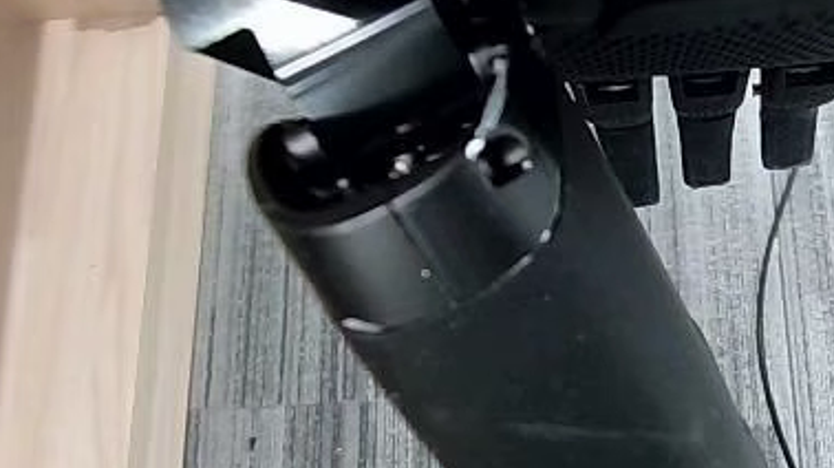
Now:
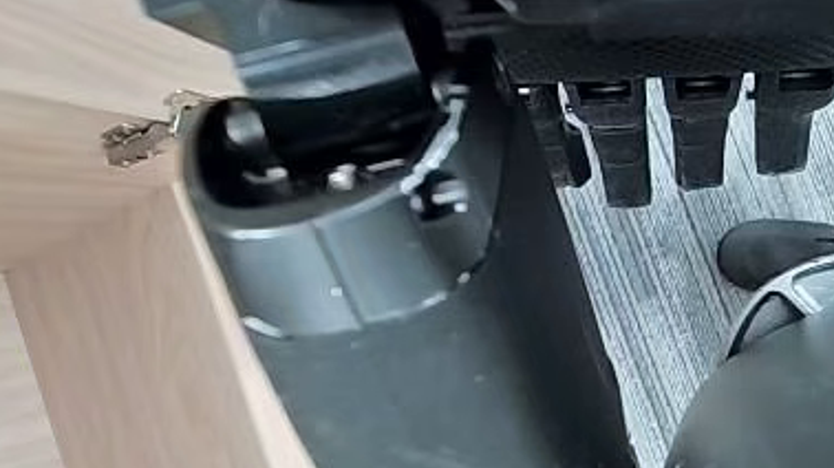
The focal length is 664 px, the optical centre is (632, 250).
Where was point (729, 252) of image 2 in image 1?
hidden
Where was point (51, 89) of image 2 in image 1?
out of view
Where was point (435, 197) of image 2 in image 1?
moved
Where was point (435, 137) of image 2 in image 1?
moved
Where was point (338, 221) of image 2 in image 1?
moved
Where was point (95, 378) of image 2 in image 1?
out of view
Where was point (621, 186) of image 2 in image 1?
on the gripper
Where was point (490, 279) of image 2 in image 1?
on the gripper
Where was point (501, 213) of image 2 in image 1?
on the gripper
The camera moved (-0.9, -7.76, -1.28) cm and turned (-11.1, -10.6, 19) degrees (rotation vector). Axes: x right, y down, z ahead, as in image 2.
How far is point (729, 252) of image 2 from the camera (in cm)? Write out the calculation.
Same point in image 1: hidden, so can't triangulate
Estimated depth ≈ 57.2 cm
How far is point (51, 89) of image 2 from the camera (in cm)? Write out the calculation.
Same point in image 1: out of view, so can't triangulate
Estimated depth ≈ 38.9 cm
